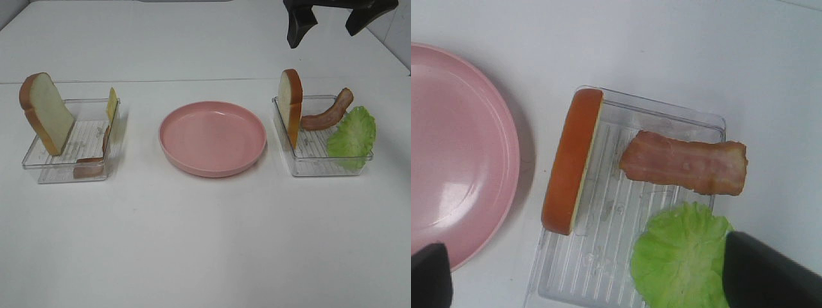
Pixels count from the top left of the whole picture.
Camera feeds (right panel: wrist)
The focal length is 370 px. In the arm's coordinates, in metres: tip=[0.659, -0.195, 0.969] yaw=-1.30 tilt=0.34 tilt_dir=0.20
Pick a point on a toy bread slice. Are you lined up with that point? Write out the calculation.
Toy bread slice: pixel (571, 161)
Going straight down, the gripper lands at: (574, 214)
Error right in the image ≈ -0.001 m
Error up in the image ≈ 0.033 m
Image right, in the arm's axes = (cos(yaw), sin(yaw)) = (cos(-1.30), sin(-1.30)) = (0.267, -0.964)
Image up, in the arm's axes = (-sin(yaw), cos(yaw)) = (0.964, 0.267)
Move = error right · image right + error up · image up = -0.001 · (0.267, -0.964) + 0.033 · (0.964, 0.267) = (0.032, 0.010) m
New position = tip + move = (0.659, -0.195) + (0.032, 0.010) = (0.691, -0.185) m
Distance to move = √(0.032² + 0.010²) = 0.034 m
Lined up (within 0.02 m)? 0.034 ≥ 0.02, so no
